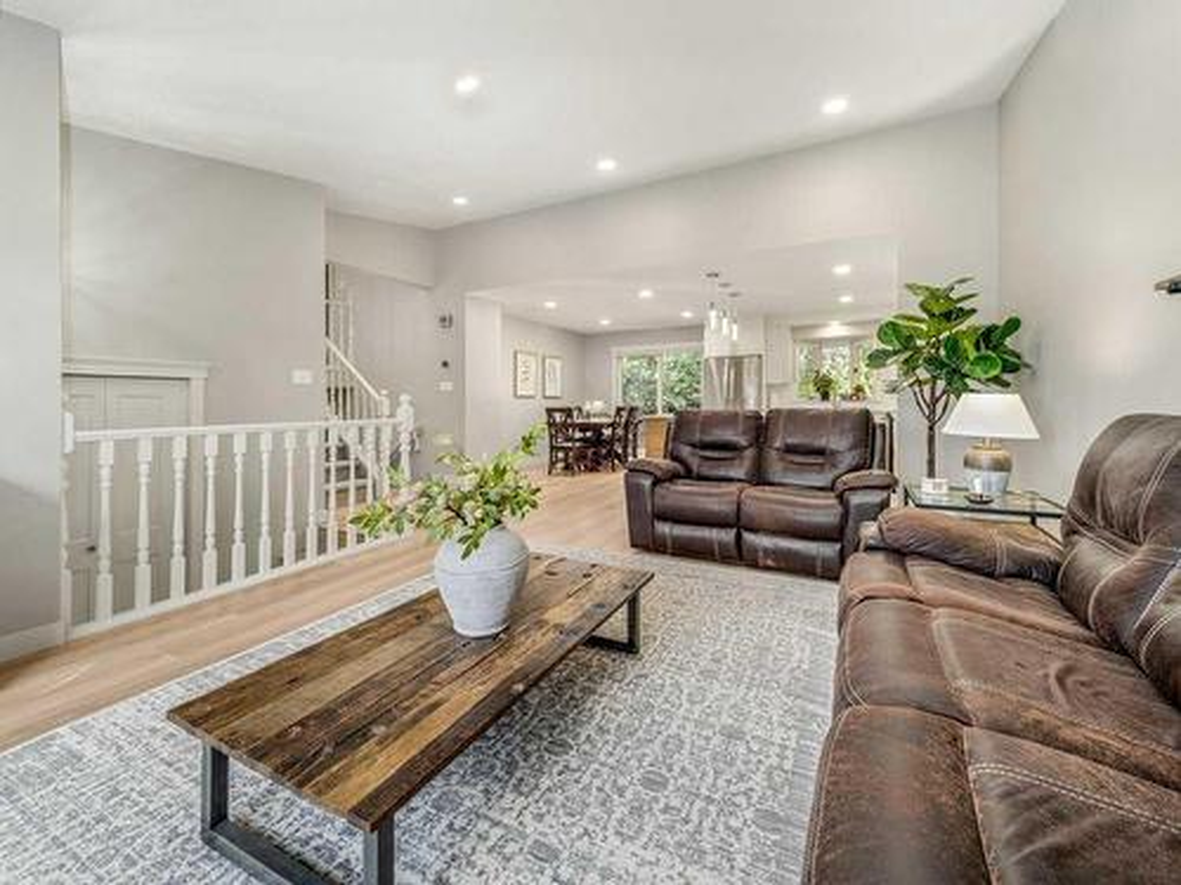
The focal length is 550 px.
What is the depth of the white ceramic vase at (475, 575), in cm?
154.4
